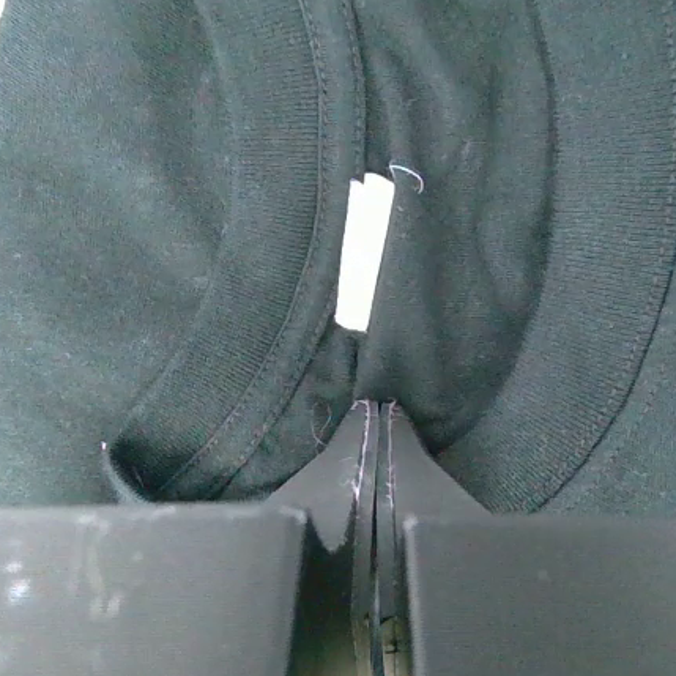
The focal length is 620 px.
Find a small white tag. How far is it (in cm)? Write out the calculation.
Position in the image: (369, 202)
Edge pixels: (351, 330), (374, 174)
Size in pixels = sqrt((374 - 351)**2 + (330 - 174)**2) = 158 px
Physical size ~ 3.4 cm
Depth = focal length * physical size / size in pixels = 620 * 3.4 / 158 = 13.3 cm
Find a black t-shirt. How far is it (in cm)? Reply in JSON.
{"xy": [632, 315], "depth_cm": 11.9}
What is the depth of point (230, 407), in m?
0.143
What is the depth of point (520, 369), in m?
0.131
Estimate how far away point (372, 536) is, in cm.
8.0
